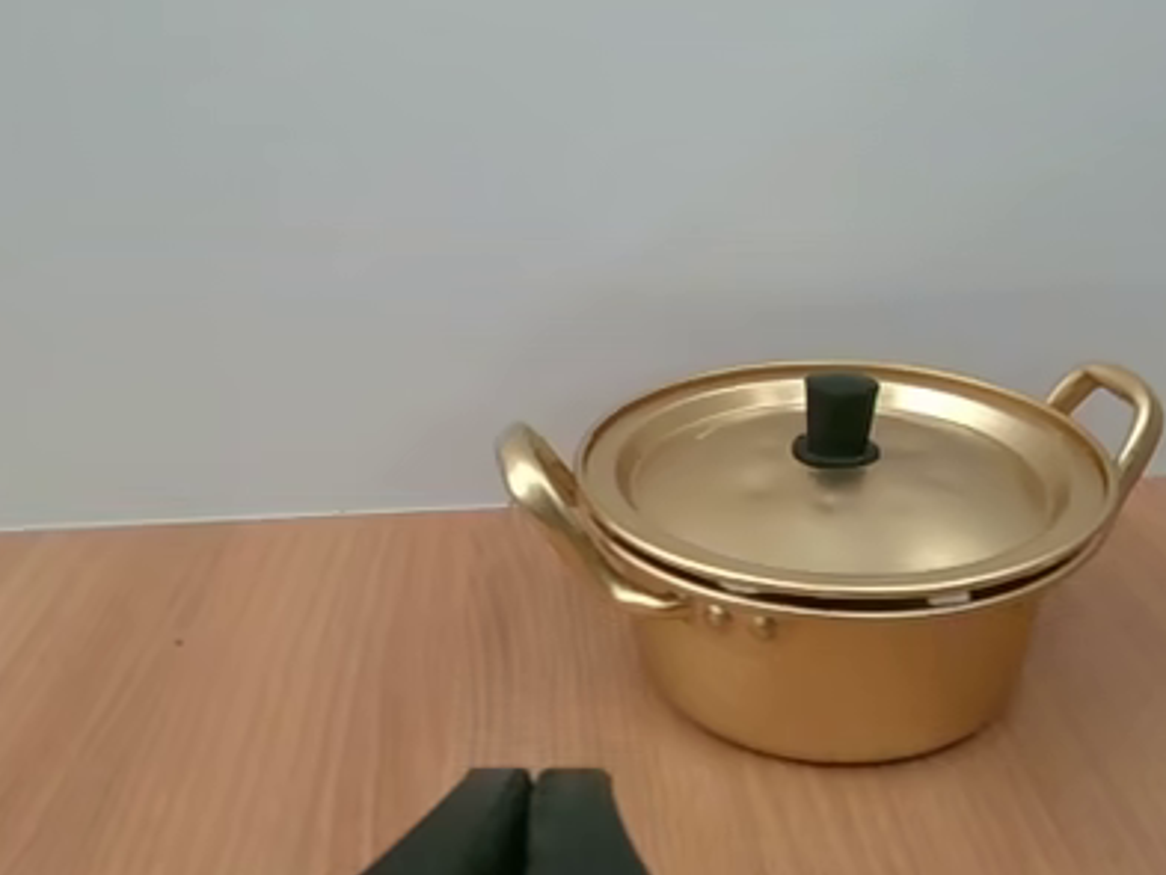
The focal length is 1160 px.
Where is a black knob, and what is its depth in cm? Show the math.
Pixel: (841, 422)
Opposite edges: (836, 372), (836, 470)
Apparent size = 470 - 372 = 98 px
Actual size ~ 3.1 cm
Distance from the camera = focal length * actual size / apparent size = 1160 * 3.1 / 98 = 36.7 cm
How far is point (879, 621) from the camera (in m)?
0.305
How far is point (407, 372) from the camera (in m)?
0.474
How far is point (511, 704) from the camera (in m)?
0.379
